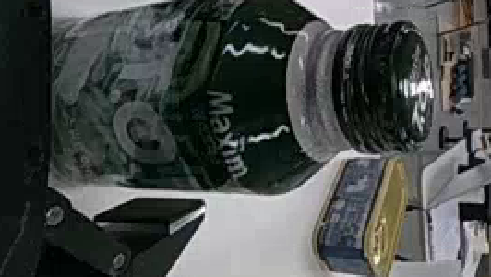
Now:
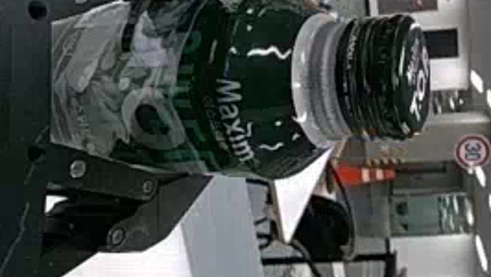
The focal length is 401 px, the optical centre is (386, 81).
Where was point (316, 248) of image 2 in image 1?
out of view
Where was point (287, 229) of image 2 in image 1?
out of view
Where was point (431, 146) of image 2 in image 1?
out of view
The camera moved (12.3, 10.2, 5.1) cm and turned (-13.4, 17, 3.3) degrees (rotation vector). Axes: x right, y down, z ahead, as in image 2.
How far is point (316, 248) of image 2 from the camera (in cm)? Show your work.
Same point in image 1: out of view, so can't triangulate
Estimated depth ≈ 172.6 cm
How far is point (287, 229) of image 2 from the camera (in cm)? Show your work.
Same point in image 1: out of view, so can't triangulate
Estimated depth ≈ 116.3 cm
